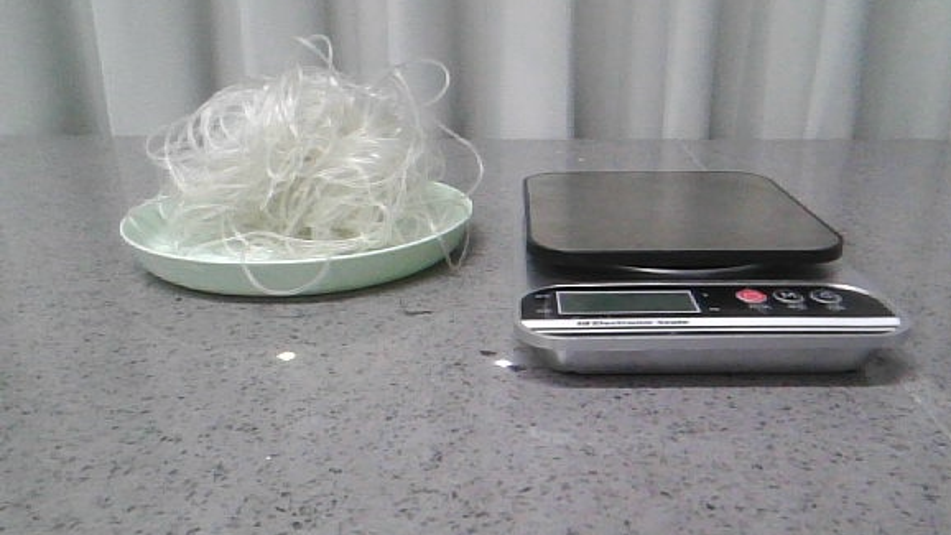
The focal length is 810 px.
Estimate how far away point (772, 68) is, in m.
0.803
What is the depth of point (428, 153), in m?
0.772
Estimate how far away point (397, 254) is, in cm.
38.6
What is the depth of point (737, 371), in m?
0.299
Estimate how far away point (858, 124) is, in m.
0.813
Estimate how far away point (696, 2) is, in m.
0.718
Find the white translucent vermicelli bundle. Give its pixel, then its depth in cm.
(267, 172), 41.1 cm
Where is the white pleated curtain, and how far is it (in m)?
(94, 48), 0.822 m
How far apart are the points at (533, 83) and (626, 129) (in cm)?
12.6
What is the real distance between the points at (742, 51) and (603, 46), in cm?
13.7
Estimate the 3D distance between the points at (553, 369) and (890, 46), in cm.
68.0
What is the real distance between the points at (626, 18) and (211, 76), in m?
0.416
